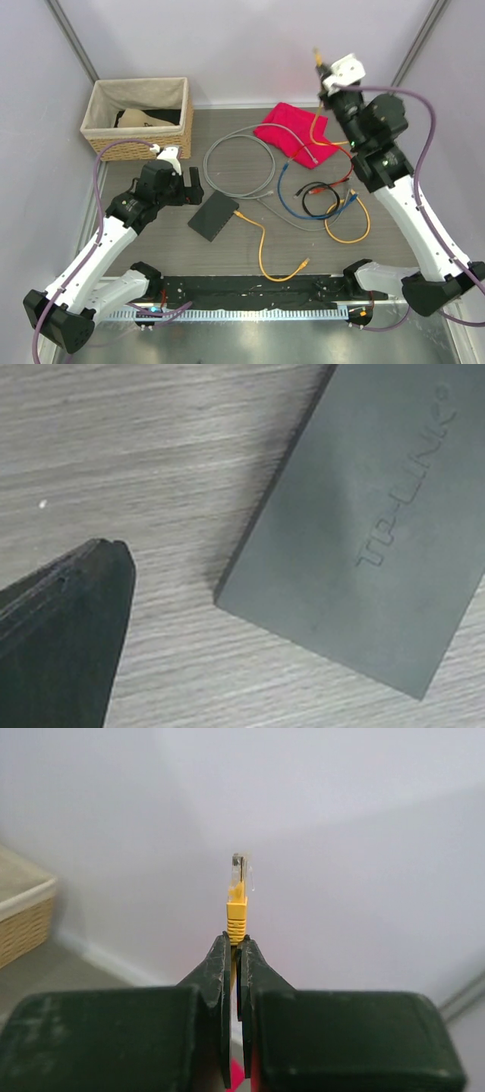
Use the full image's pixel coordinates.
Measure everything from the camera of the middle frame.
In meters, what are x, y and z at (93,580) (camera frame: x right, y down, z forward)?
(-0.025, 0.006, 0.134)

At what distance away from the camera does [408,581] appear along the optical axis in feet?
1.004

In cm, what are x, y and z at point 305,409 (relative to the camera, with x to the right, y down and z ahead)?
(2.8, -6.0, 31.8)

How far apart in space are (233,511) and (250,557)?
30 millimetres

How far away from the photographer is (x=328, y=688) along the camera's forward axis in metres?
0.336

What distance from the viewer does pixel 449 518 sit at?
0.996 ft

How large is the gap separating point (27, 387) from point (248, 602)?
0.416 feet

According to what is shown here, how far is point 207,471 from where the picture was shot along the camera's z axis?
319mm

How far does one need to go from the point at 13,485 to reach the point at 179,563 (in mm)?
74

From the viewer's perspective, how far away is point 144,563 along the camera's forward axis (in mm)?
323

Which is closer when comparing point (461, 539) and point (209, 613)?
point (461, 539)

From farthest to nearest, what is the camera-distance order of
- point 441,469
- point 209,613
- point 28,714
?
point 209,613, point 441,469, point 28,714

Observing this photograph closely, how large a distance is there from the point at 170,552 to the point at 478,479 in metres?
0.136

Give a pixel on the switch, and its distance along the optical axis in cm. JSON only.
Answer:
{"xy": [402, 483], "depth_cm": 30.1}

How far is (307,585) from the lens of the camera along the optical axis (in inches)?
11.96

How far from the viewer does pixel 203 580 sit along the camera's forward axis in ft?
1.068

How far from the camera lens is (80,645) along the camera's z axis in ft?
0.422

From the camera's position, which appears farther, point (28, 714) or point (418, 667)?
point (418, 667)
